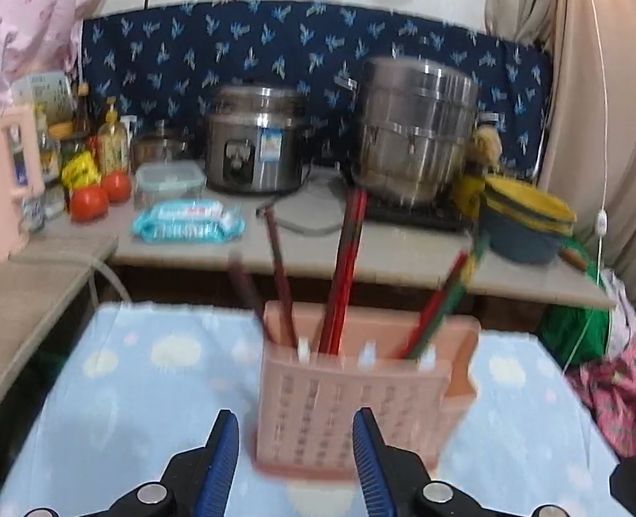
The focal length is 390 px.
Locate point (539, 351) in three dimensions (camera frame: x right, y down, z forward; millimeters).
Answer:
(366, 139, 556)

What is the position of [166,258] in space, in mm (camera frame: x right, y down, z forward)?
(-252, -5, 620)

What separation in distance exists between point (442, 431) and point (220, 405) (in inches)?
8.73

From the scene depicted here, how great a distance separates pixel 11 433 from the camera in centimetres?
29.5

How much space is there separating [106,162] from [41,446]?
2.669 ft

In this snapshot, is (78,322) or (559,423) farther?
(78,322)

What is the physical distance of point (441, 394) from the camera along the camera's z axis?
0.278 meters

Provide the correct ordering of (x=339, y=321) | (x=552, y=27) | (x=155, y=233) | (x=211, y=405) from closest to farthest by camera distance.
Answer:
(x=339, y=321) → (x=211, y=405) → (x=155, y=233) → (x=552, y=27)

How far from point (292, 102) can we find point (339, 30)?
333mm

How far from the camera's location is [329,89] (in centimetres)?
106.5

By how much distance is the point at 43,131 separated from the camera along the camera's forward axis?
2.383 feet

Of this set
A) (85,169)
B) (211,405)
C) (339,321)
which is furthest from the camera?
(85,169)

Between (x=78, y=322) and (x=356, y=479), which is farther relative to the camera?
(x=78, y=322)

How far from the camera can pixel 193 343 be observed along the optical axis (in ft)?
1.475

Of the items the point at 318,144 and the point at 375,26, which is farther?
the point at 318,144

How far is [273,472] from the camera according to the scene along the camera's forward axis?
12.12 inches

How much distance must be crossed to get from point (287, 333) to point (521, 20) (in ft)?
4.159

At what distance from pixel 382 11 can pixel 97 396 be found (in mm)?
1133

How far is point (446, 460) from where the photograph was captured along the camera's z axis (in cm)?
34.8

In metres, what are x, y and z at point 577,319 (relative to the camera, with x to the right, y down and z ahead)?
(0.680, 0.130, 0.851)

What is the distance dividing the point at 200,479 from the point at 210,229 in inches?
24.74

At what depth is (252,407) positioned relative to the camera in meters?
0.376

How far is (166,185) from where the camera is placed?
2.459 ft
